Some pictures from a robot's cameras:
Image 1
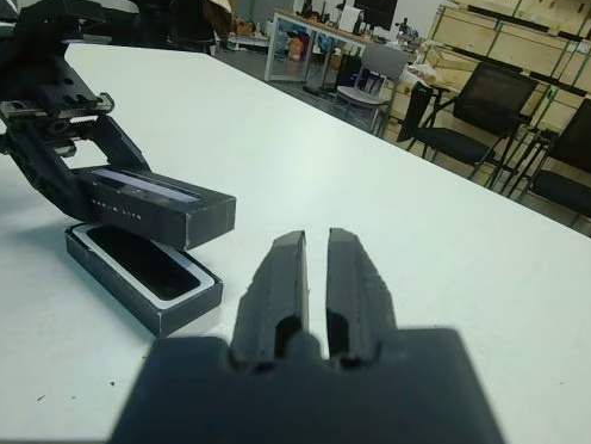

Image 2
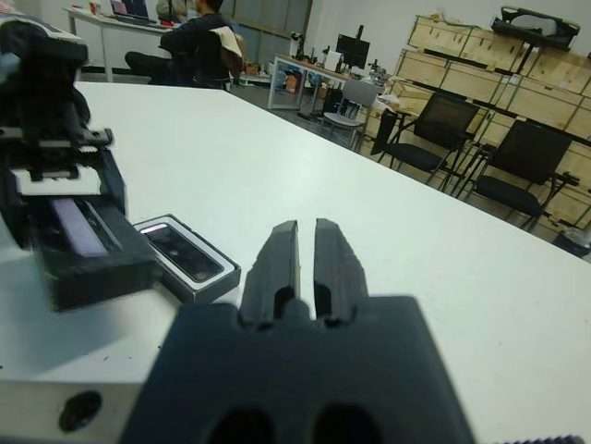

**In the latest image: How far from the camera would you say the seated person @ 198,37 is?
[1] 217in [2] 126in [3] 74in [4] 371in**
3

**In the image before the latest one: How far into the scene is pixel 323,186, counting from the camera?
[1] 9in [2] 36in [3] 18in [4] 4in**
3

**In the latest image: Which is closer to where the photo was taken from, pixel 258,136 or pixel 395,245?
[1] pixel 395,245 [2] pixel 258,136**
1

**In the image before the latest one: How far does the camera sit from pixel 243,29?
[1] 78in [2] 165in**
2

